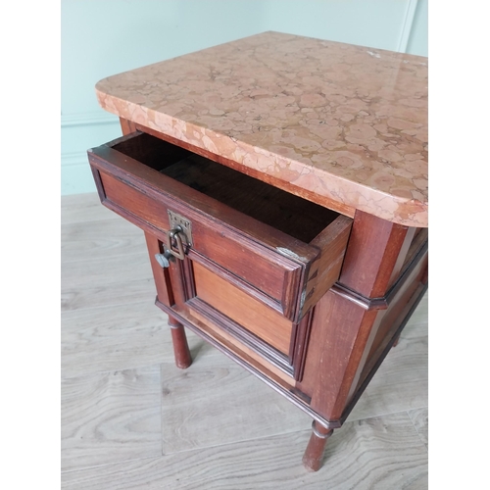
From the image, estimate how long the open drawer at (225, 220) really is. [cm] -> Roughly 34.3 centimetres
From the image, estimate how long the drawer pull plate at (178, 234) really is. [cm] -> Roughly 5.9 centimetres
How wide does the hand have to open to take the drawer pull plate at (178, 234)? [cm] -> Roughly 3.1 centimetres
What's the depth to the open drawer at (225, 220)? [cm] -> Roughly 68.1 centimetres
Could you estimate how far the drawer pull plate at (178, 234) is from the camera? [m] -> Roughly 0.749 metres
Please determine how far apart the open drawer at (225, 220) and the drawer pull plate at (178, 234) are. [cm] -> Roughly 9.3 centimetres
